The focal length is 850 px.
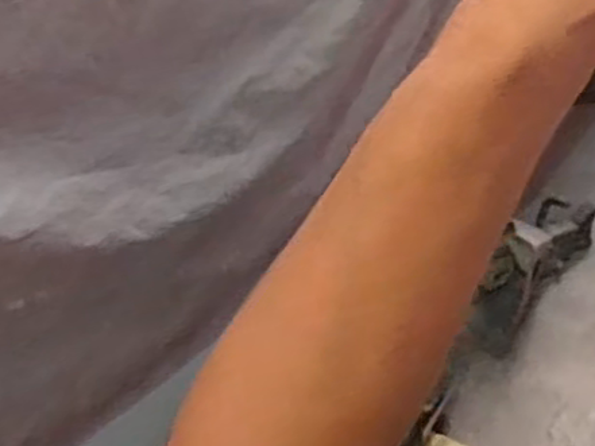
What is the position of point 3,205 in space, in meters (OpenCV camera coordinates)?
(-0.200, -0.012, 0.600)

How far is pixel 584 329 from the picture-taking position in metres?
1.269

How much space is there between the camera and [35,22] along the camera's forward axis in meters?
0.595

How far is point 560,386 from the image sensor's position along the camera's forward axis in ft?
3.942

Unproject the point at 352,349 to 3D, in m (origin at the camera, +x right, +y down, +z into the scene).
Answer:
(0.017, 0.040, 0.265)

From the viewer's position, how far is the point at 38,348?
2.158 feet

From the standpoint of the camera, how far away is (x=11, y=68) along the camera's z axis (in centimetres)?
59.3

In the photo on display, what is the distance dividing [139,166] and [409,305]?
44.9cm

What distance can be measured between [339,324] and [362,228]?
3.3 centimetres

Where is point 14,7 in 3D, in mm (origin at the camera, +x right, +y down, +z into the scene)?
(-187, -143, 579)

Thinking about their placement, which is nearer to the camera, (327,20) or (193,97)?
(193,97)

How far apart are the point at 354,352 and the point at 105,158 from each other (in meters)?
0.437

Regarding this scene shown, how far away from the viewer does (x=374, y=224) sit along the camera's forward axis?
0.246 metres

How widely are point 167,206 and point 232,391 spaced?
42.0 cm

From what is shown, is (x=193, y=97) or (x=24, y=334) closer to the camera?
(x=24, y=334)

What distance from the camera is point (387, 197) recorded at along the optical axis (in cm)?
24.2

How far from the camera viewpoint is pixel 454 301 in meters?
0.282

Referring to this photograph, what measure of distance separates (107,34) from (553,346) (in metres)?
0.882

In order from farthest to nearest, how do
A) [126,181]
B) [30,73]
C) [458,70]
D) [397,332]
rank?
[126,181] → [30,73] → [397,332] → [458,70]

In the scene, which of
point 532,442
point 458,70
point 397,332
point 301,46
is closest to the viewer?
point 458,70

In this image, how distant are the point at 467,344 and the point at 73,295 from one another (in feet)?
2.664

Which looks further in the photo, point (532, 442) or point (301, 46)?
point (532, 442)

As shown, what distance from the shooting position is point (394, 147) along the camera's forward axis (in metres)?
0.237
